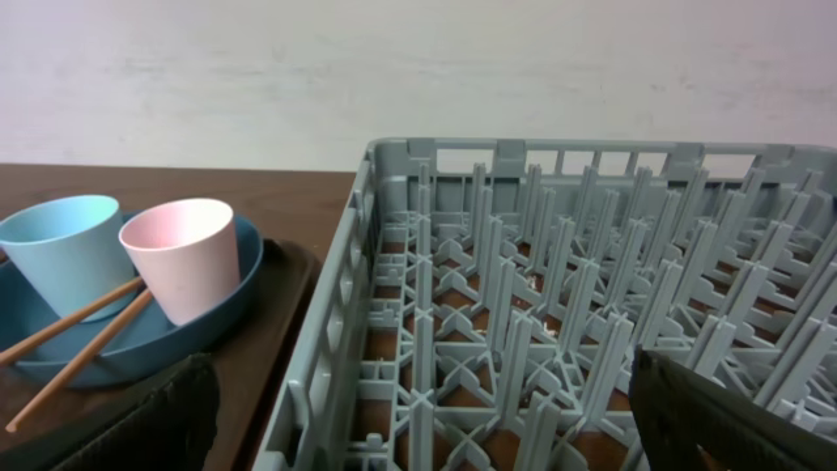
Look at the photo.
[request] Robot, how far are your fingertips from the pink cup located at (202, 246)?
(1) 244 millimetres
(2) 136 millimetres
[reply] (1) 244 millimetres
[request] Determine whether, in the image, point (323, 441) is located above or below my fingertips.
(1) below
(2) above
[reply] (1) below
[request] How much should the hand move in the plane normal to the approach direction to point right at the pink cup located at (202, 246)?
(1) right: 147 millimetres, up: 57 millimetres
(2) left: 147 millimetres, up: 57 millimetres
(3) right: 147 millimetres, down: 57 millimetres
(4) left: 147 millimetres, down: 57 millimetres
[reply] (4) left: 147 millimetres, down: 57 millimetres
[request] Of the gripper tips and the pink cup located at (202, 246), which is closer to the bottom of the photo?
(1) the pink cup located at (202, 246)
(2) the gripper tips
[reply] (2) the gripper tips
